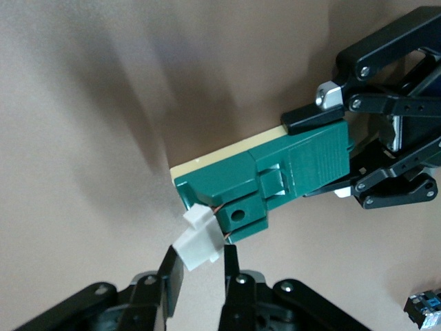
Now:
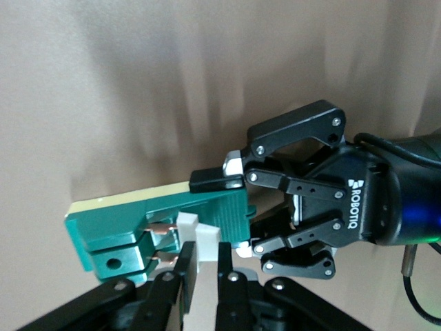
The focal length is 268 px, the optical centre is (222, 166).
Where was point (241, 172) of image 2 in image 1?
[341, 102]
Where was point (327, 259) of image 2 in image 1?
[428, 181]
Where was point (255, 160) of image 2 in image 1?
[356, 85]
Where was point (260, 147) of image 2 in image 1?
[365, 68]
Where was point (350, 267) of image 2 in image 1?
hidden
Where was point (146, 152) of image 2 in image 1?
[235, 102]
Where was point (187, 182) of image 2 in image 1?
[279, 127]
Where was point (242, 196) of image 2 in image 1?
[343, 129]
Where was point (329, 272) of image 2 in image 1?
[431, 193]
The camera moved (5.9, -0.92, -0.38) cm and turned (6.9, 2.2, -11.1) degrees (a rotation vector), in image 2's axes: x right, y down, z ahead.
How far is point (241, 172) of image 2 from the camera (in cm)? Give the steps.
Same point in image 1: (341, 102)
Lens distortion: small
Corrected for the turn = (341, 102) rotated by (-6.9, -2.2, 11.1) degrees = (334, 158)
Disparity in x = 334 − 241 = 93 px
Pixels from centre = 334 − 222 = 112 px
Depth = (focal length × move right − pixels from centre × move ahead) ÷ disparity = (268 × 5.9 − 112 × (-0.38)) ÷ 93 = (1581.2 − (-42.56)) ÷ 93 = 1623.76 ÷ 93 = 17.5 cm
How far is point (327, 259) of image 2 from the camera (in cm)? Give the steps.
Same point in image 1: (428, 181)
Lens distortion: small
Corrected for the turn = (428, 181) rotated by (-6.9, -2.2, 11.1) degrees = (407, 251)
Disparity in x = 407 − 327 = 80 px
Pixels from centre = 407 − 222 = 185 px
Depth = (focal length × move right − pixels from centre × move ahead) ÷ disparity = (268 × 5.9 − 185 × (-0.38)) ÷ 80 = (1581.2 − (-70.3)) ÷ 80 = 1651.5 ÷ 80 = 20.6 cm
